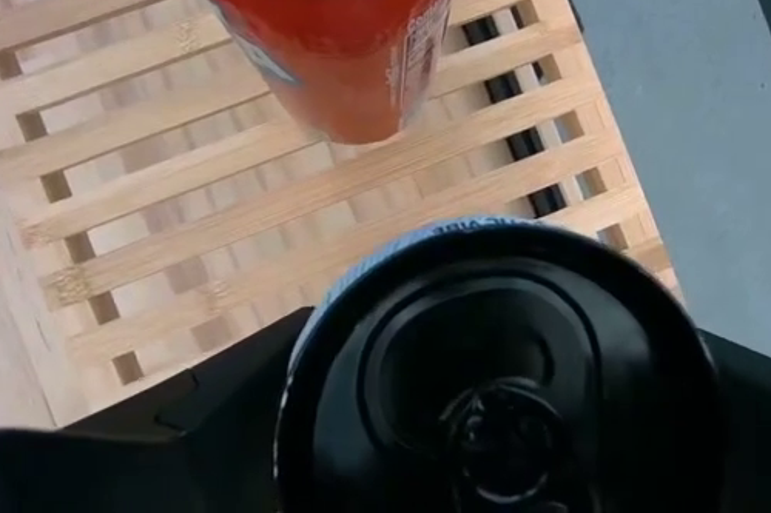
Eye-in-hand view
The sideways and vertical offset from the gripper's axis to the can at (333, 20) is 3 centimeters to the left and 6 centimeters up.
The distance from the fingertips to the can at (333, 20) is 7 centimeters.
